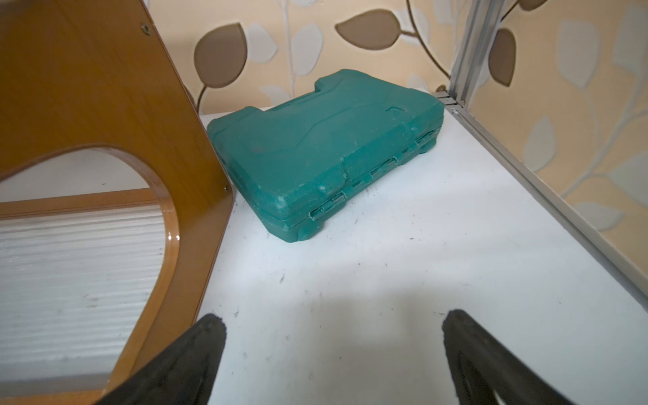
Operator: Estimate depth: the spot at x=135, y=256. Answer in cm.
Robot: 21.9 centimeters
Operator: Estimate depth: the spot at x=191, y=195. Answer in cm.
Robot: 17.8 centimeters
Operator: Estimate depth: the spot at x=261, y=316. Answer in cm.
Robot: 17.4 centimeters
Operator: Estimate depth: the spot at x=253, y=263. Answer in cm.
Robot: 20.4 centimeters
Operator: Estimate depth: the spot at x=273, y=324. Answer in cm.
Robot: 16.9 centimeters
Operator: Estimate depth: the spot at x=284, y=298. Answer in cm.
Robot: 18.2 centimeters
